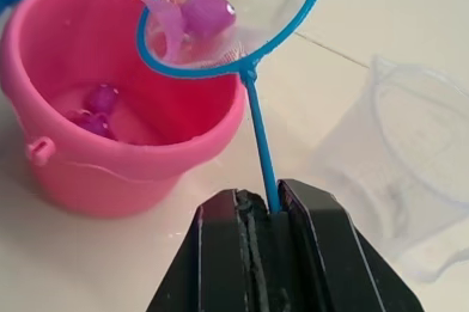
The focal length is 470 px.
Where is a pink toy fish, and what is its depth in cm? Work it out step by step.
Position in the image: (203, 14)
Edge pixels: (161, 27), (228, 2)
Size in the image = sqrt((228 - 161)**2 + (27 - 2)**2) = 72 px
Actual size ~ 3.0 cm
Depth = focal length * actual size / size in the image = 470 * 3.0 / 72 = 19.6 cm
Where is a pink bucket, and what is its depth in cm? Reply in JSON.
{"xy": [68, 41], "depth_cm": 23.9}
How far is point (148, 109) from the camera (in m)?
0.274
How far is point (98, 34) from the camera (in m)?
0.244
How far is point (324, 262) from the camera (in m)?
0.064
